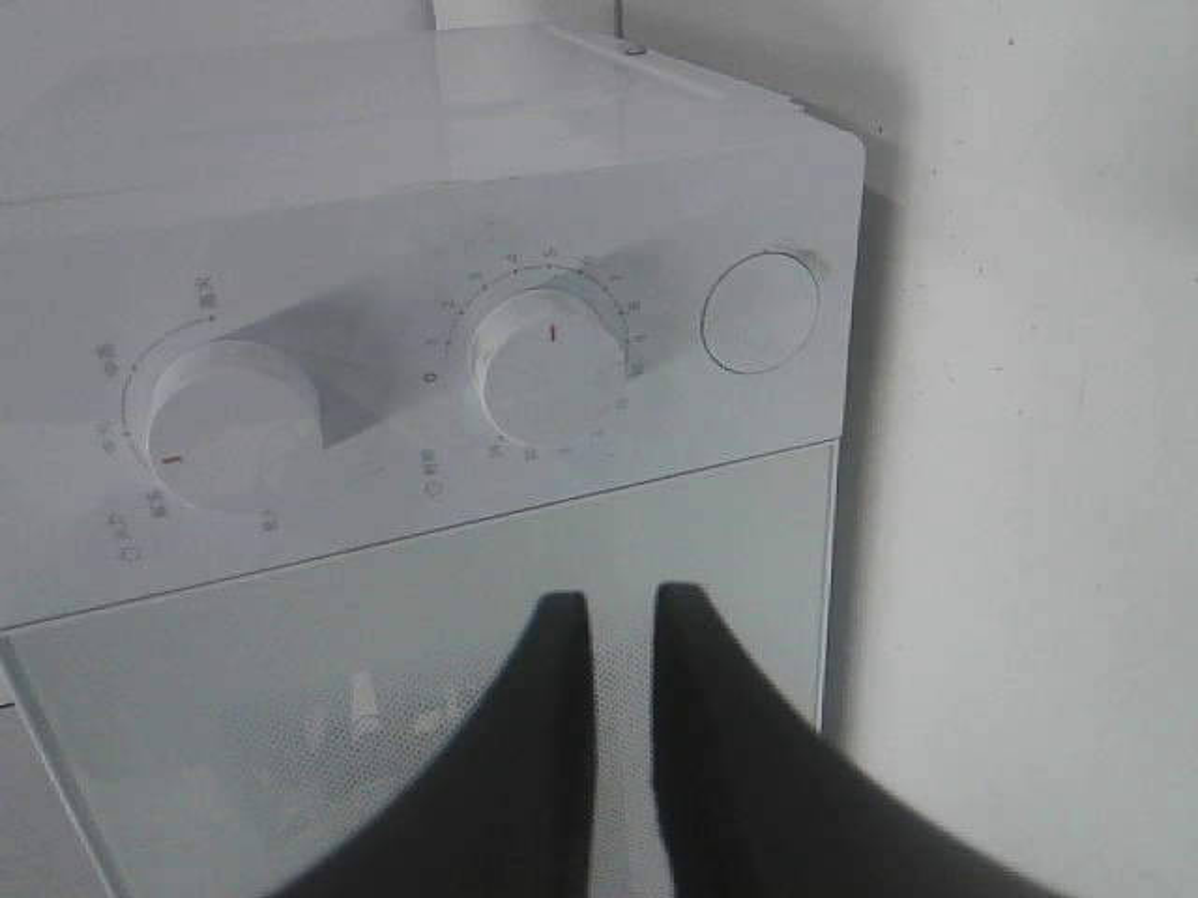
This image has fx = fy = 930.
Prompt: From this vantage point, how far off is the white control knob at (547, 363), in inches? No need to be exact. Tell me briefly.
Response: Estimated at 9 in.

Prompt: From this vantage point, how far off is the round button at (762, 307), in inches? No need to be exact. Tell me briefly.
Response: Estimated at 10 in.

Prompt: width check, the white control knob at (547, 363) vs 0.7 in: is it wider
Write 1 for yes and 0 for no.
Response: 1

